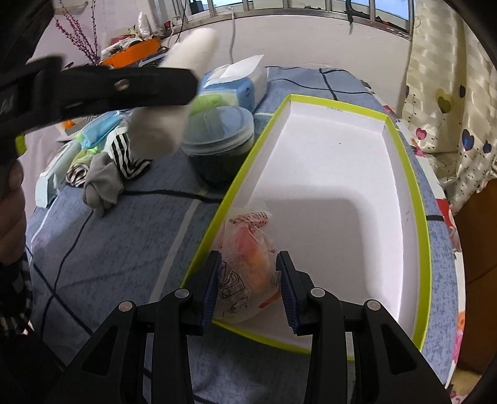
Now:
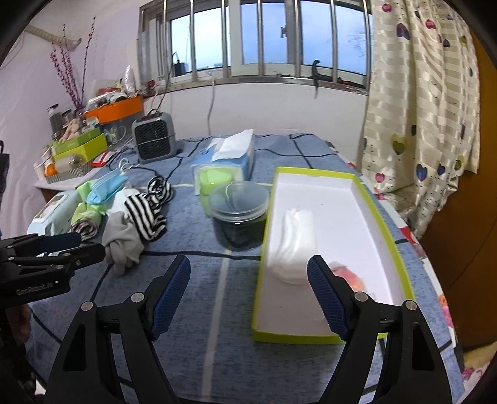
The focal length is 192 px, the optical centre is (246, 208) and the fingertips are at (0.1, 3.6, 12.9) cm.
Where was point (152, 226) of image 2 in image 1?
[132, 163]
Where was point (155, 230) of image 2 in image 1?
[137, 167]
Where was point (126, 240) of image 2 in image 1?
[101, 181]
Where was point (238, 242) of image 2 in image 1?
[213, 180]
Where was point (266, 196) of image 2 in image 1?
[248, 122]
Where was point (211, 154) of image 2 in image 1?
[205, 81]
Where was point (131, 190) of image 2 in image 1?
[122, 129]
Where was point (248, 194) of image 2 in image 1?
[225, 120]
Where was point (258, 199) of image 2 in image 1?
[235, 125]
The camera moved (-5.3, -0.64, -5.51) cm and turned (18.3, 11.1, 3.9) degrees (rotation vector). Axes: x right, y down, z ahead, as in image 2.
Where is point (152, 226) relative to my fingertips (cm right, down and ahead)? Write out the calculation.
In image 1: (132, 163)
Lens distortion: too large to triangulate
Depth by eye ≈ 22.5 cm
Right of the camera ≈ -12.1 cm
Down from the camera ≈ 2.3 cm
From the fingertips = (right, down, depth) − fingertips = (-12.1, 2.3, 22.5) − (0.1, 3.6, 12.9) = (-12.2, -1.3, 9.6) cm
Is that point where the fingertips would close? no
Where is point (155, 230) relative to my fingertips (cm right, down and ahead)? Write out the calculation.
In image 1: (137, 167)
Lens distortion: too large to triangulate
Depth by eye ≈ 23.4 cm
Right of the camera ≈ -12.1 cm
Down from the camera ≈ 2.9 cm
From the fingertips = (right, down, depth) − fingertips = (-12.1, 2.9, 23.4) − (0.1, 3.6, 12.9) = (-12.2, -0.7, 10.5) cm
Is that point where the fingertips would close? no
